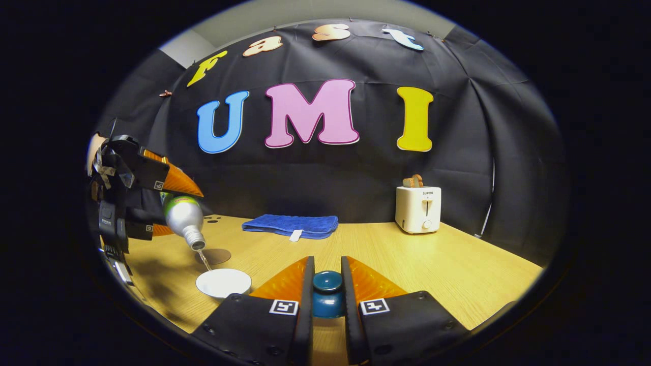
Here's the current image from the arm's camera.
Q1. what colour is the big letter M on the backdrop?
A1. pink

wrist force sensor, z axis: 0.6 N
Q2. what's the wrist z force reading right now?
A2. 0.6 N

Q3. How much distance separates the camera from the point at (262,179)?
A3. It's about 0.668 m away.

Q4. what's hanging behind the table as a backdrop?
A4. black fabric

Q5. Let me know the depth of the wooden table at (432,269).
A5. Estimated at 0.234 m.

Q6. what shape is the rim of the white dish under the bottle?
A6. round

